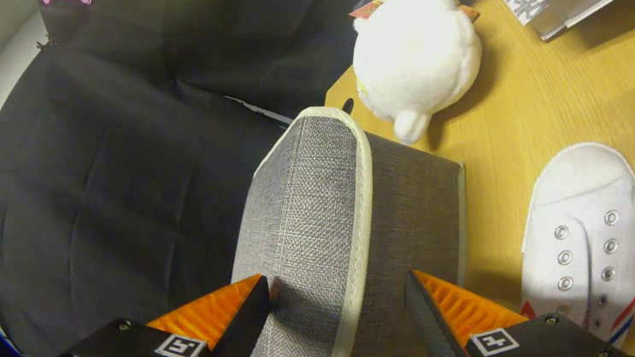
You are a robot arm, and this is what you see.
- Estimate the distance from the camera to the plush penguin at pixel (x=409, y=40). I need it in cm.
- 22.0 cm
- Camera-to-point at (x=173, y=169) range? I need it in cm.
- 91.0 cm
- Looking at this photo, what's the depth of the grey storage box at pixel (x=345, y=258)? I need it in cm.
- 14.0 cm
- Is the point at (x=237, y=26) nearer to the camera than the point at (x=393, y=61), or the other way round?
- the point at (x=393, y=61)
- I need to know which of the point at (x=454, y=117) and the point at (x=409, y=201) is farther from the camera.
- the point at (x=454, y=117)
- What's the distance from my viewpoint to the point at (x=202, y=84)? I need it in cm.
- 96.7 cm
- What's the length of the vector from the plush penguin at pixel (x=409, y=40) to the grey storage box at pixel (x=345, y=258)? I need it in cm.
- 22.1 cm
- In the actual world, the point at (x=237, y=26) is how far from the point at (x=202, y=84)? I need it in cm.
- 40.8 cm
